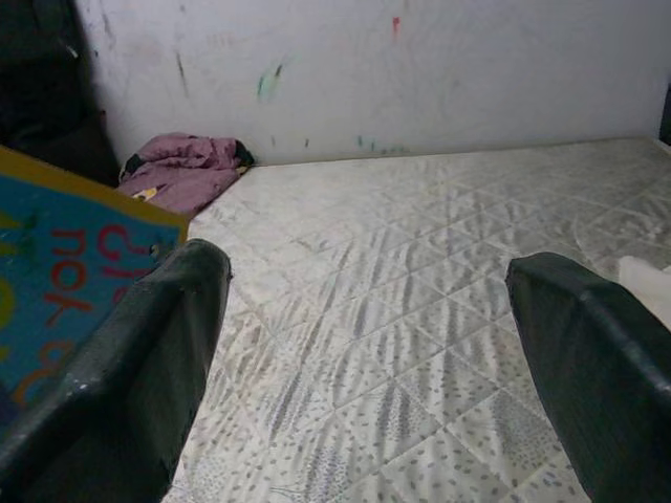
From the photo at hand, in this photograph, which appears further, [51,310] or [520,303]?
[51,310]

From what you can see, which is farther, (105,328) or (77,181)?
(77,181)

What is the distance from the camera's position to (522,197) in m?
1.01

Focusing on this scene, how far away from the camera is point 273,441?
0.55m

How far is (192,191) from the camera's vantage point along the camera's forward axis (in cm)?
131.3

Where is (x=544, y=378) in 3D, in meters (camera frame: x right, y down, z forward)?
(0.043, 0.027, 0.088)

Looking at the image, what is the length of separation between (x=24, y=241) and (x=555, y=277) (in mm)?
249

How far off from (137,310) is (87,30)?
1762 millimetres

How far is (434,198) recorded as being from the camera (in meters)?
1.08

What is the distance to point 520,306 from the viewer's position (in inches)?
3.88

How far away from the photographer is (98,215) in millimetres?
259

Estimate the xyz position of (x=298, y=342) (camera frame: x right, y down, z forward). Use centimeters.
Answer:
(-6.2, 15.5, 69.9)

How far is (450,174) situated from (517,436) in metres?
0.82

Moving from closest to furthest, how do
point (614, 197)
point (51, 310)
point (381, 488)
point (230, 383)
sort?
point (51, 310) → point (381, 488) → point (230, 383) → point (614, 197)

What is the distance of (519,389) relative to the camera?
0.56 meters

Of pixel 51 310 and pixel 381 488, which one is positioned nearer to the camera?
pixel 51 310

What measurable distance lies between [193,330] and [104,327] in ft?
0.05

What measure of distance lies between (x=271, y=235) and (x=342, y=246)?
0.660 feet

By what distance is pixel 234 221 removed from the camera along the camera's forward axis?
1.15 metres

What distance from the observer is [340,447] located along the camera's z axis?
52.3 centimetres

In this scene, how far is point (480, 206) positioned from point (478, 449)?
627 mm

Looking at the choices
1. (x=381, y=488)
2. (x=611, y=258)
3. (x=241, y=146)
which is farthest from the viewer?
(x=241, y=146)

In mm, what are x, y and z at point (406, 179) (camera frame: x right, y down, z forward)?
(196, -190, 1204)
